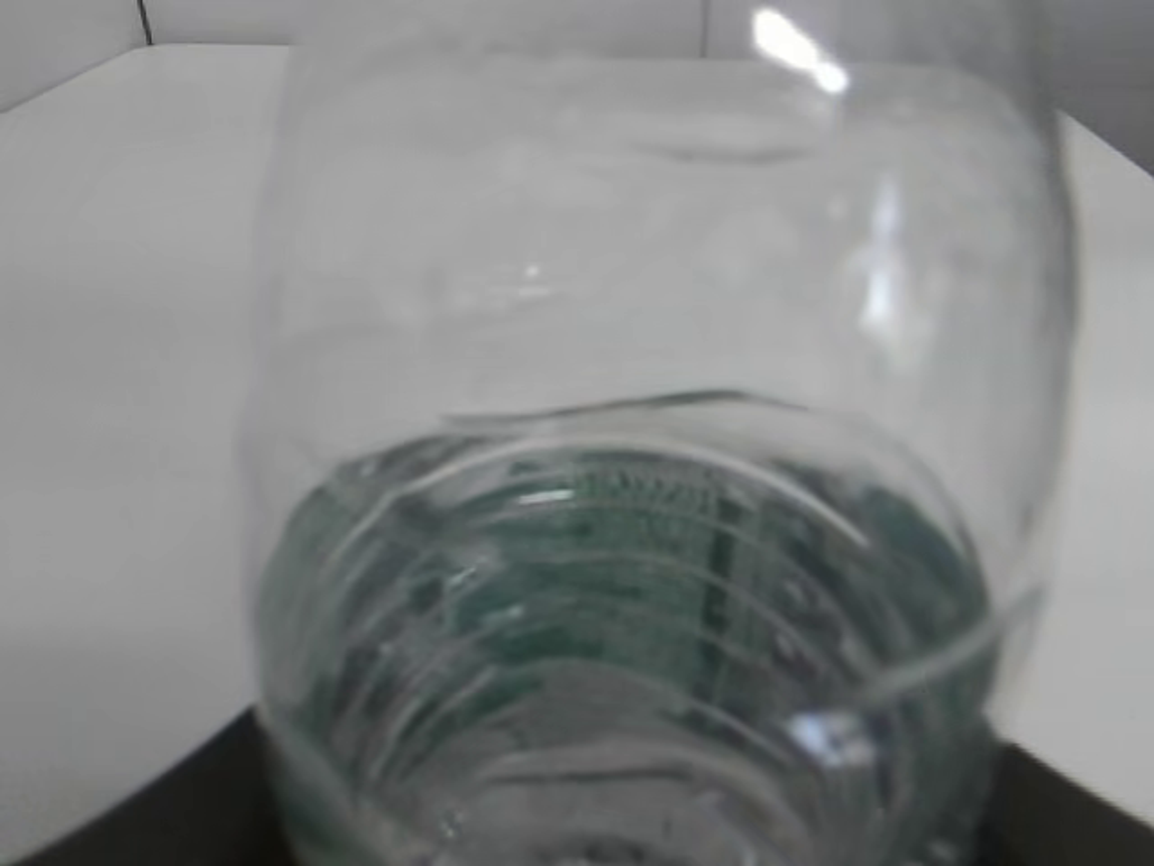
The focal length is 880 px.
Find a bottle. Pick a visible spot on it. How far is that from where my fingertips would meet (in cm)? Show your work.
Where the fingertips would meet: at (597, 665), depth ≈ 12.0 cm
Bottle: at (650, 361), depth ≈ 29.4 cm
Ahead = object depth - fingertip depth = 29.4 - 12.0 = 17.4 cm
Right of the fingertips ≈ 2.1 cm
Down from the fingertips ≈ -4.9 cm
Total distance = sqrt(ahead^2 + right^2 + down^2) = sqrt(17.4^2 + 2.1^2 + (-4.9)^2) = 18.2 cm
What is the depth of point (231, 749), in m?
0.082
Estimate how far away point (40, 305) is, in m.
0.312
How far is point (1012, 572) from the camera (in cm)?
21.6
